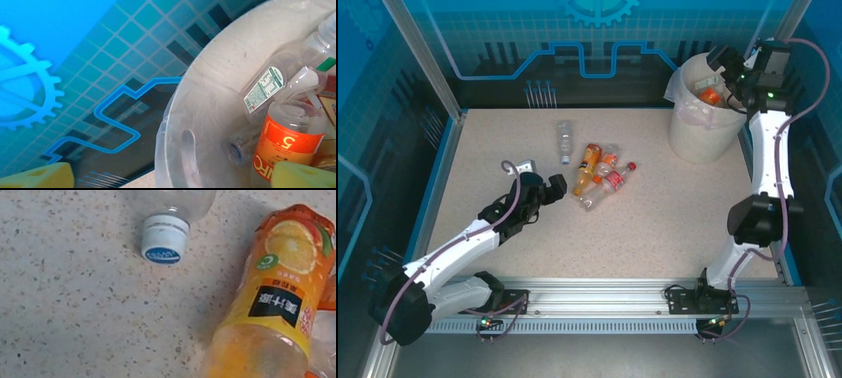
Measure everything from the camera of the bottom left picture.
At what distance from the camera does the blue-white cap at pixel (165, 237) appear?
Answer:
28.7 cm, roughly.
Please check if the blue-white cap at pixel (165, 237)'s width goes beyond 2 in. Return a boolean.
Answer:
false
